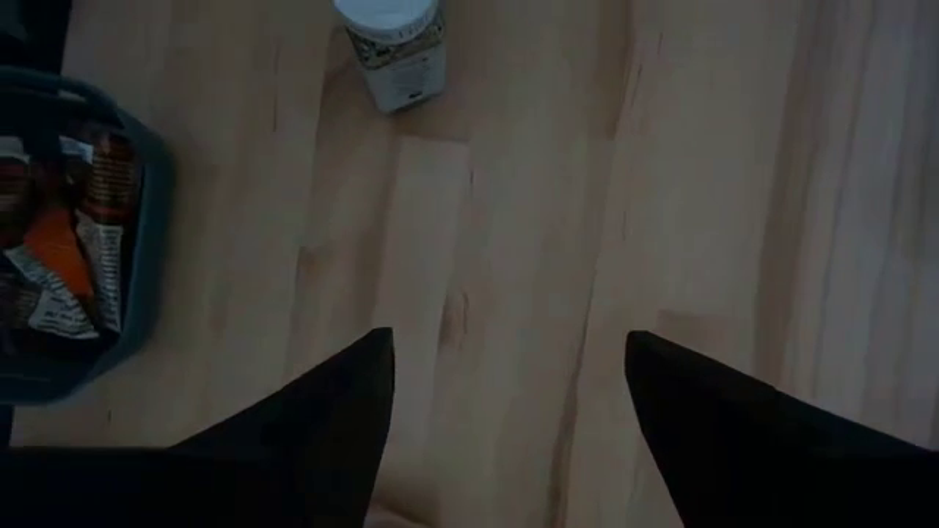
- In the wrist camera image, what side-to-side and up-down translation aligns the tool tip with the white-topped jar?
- Left 4.2 centimetres, then up 7.8 centimetres.
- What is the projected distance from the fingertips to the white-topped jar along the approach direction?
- 11.2 centimetres.
